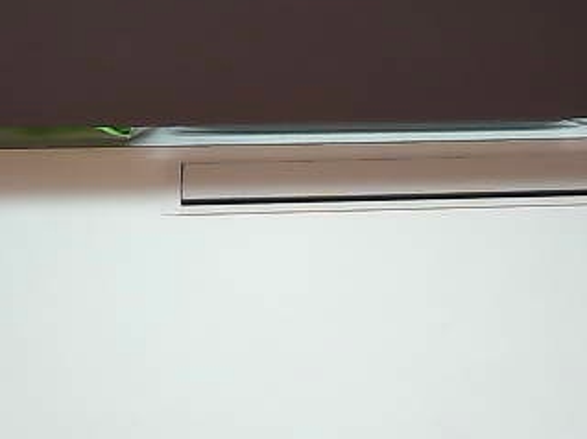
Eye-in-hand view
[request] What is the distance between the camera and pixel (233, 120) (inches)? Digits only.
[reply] 29.2
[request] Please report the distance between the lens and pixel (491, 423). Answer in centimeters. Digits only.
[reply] 39.8
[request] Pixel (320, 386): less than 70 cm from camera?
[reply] Yes
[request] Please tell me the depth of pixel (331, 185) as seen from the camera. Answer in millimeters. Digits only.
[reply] 667
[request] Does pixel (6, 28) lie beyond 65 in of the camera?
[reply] No
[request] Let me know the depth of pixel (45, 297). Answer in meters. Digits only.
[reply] 0.494
